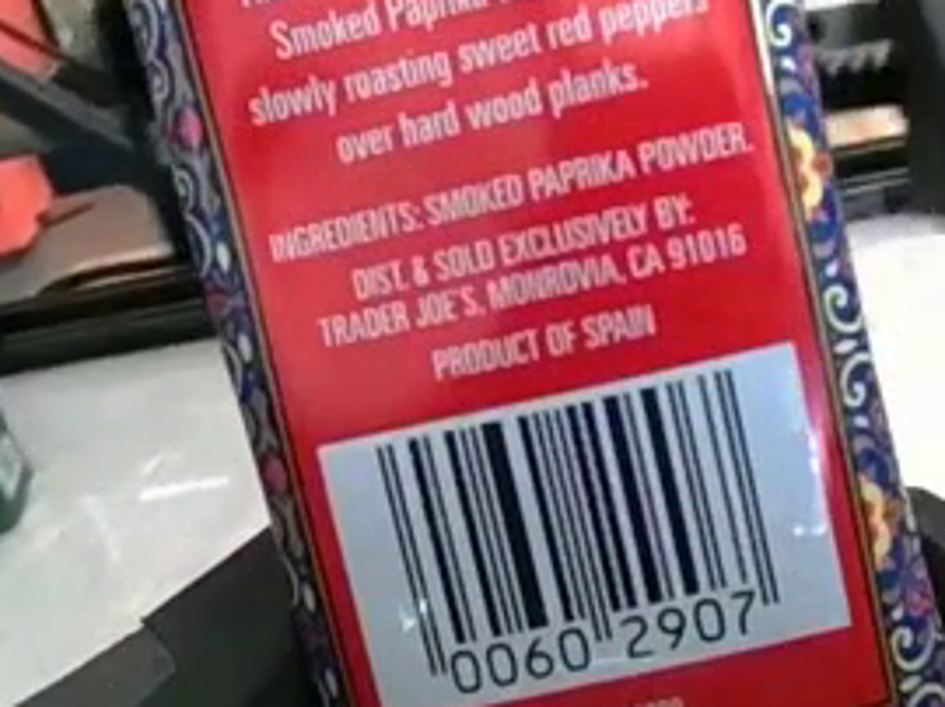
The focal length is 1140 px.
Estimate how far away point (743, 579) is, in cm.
7.4
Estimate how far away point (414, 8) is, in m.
0.07
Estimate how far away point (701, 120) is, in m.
0.07
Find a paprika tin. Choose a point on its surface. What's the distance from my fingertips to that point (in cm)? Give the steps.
Where the fingertips would meet: at (628, 532), depth ~ 10.9 cm
Paprika tin: at (530, 334), depth ~ 7.3 cm
Ahead = object depth - fingertip depth = 7.3 - 10.9 = -3.6 cm
Right of the fingertips ~ -1.0 cm
Down from the fingertips ~ -1.9 cm
Distance = sqrt(ahead**2 + right**2 + down**2) = sqrt((-3.6)**2 + (-1.0)**2 + (-1.9)**2) = 4.2 cm
